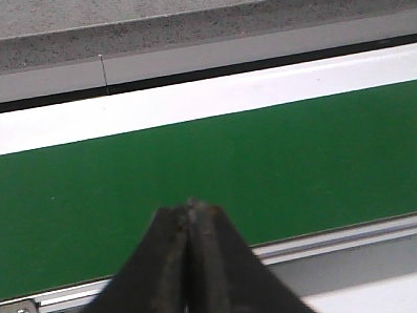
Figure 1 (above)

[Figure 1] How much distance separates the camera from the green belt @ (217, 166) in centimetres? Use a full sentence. The camera sees the green belt @ (217, 166) at a depth of 41.9 centimetres.
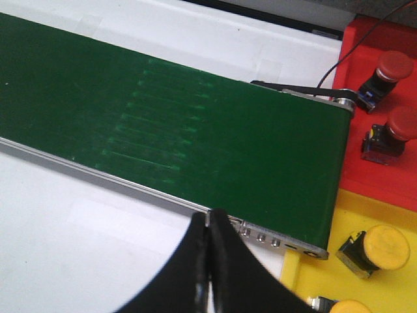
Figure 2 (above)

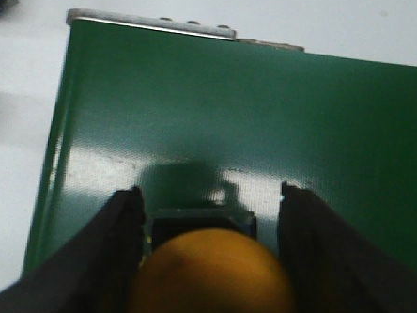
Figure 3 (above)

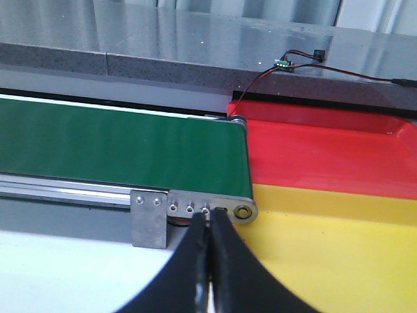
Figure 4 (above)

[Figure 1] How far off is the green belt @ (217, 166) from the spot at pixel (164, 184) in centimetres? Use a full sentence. Measured point to point, the spot at pixel (164, 184) and the green belt @ (217, 166) are 4.6 centimetres apart.
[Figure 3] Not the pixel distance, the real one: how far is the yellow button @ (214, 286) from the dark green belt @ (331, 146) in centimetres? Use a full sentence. Taking depth into account, the yellow button @ (214, 286) and the dark green belt @ (331, 146) are 12.8 centimetres apart.
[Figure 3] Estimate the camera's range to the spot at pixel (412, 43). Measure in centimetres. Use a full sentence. Along the camera's viewing axis, the spot at pixel (412, 43) is 28.6 centimetres out.
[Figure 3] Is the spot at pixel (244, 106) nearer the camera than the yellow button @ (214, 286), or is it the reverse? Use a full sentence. Of the two, the spot at pixel (244, 106) and the yellow button @ (214, 286), the one nearest the camera is the yellow button @ (214, 286).
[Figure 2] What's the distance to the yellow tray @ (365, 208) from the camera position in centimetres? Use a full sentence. Measured from the camera, the yellow tray @ (365, 208) is 35.5 centimetres away.
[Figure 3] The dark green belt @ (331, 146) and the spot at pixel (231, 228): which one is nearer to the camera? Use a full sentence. For the dark green belt @ (331, 146) versus the spot at pixel (231, 228), closer to the camera is the spot at pixel (231, 228).
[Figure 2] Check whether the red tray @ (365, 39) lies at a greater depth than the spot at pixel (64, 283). yes
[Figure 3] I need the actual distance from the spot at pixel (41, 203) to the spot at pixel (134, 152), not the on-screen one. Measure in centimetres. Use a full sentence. distance from the spot at pixel (41, 203) to the spot at pixel (134, 152) is roughly 4.6 centimetres
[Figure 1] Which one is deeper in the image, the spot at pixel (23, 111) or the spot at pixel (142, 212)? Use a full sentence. Ranking the spot at pixel (142, 212) and the spot at pixel (23, 111) by depth, the farther comes out as the spot at pixel (23, 111).
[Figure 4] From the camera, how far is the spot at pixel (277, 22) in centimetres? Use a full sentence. Along the camera's viewing axis, the spot at pixel (277, 22) is 98.2 centimetres out.
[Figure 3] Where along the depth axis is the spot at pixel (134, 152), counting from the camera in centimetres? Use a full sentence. From the lens, the spot at pixel (134, 152) is about 20.9 centimetres away.
